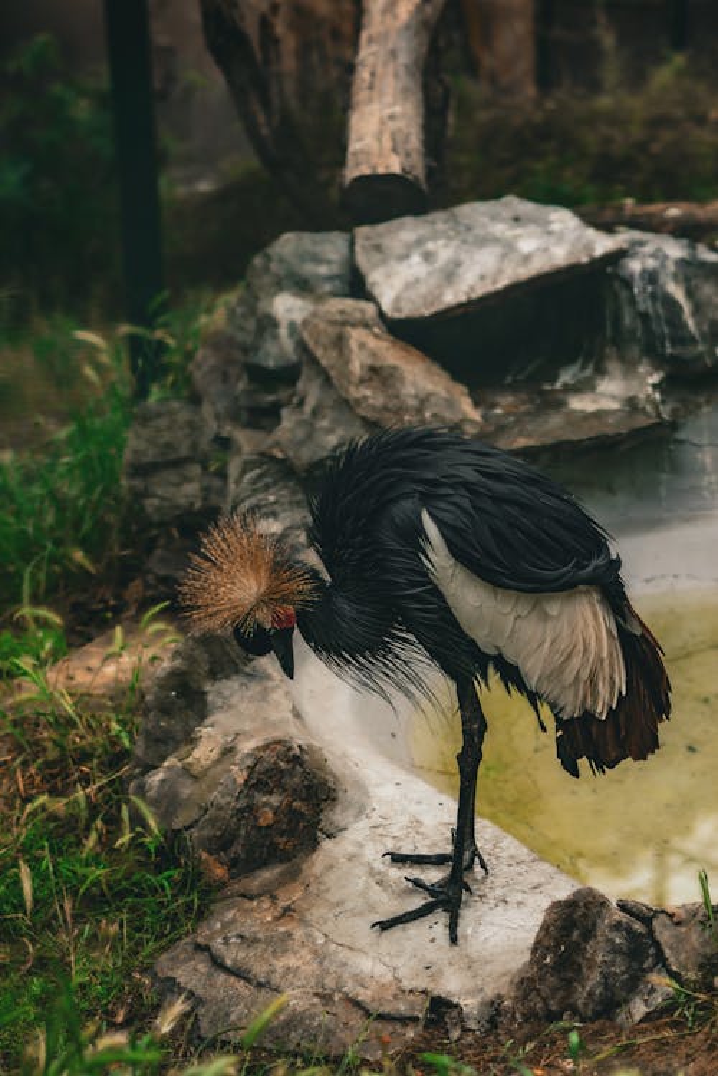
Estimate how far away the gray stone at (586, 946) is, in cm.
261.1
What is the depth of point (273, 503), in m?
4.266
